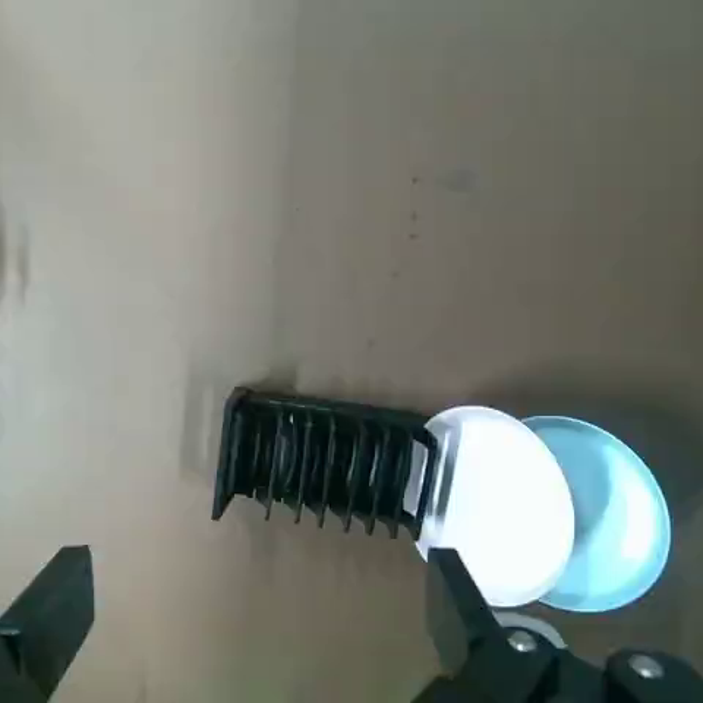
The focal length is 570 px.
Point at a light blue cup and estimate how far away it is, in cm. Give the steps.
Position in the image: (620, 555)
Opposite edges: (592, 425), (610, 609)
Size in pixels = √((610 - 592)² + (609 - 425)²) = 185 px
Actual size ≈ 17.1 cm
Depth = focal length · actual size / size in pixels = 570 · 17.1 / 185 = 52.7 cm
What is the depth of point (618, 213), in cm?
56.5
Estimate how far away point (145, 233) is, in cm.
59.6
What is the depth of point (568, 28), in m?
0.543
